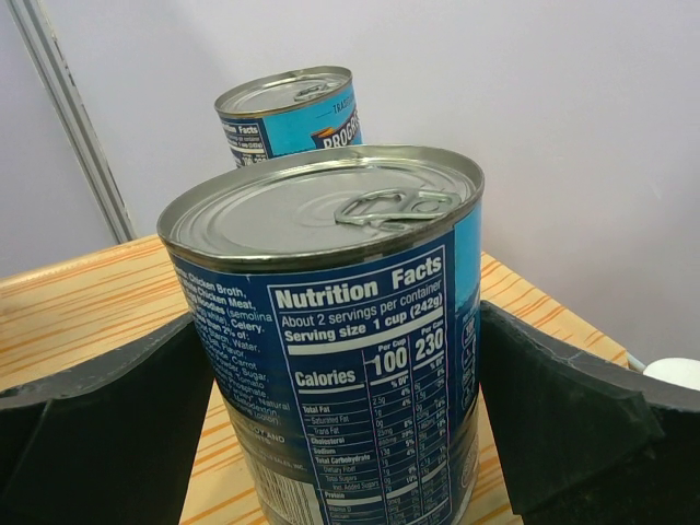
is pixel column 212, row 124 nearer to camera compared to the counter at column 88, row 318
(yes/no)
no
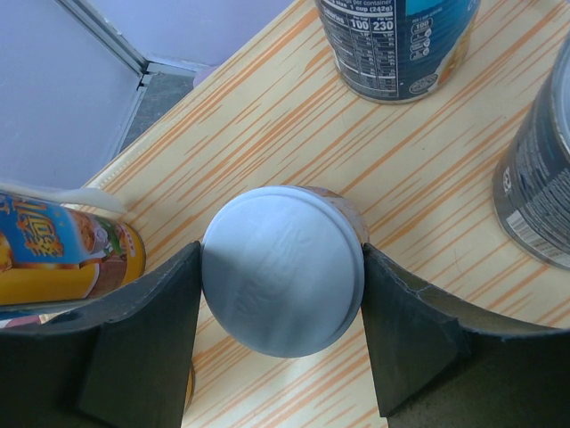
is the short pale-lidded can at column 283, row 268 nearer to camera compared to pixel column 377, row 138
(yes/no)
yes
